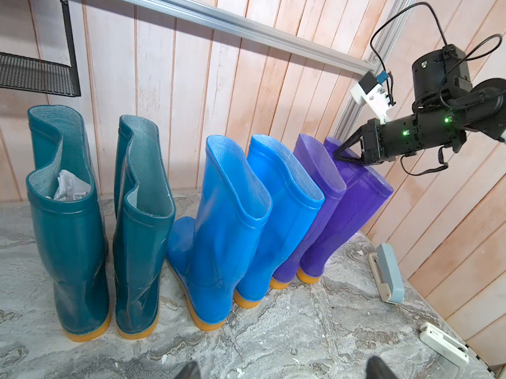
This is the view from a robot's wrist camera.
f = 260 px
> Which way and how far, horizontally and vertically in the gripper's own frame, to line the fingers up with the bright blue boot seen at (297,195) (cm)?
Right 1.7 cm and down 4.4 cm
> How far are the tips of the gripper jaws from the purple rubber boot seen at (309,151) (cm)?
Roughly 38.2 cm
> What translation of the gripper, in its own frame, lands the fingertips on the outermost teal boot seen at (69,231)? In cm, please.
Left 19.3 cm, down 2.8 cm and forward 14.5 cm
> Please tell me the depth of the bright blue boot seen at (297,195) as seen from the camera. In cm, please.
Roughly 34.9 cm
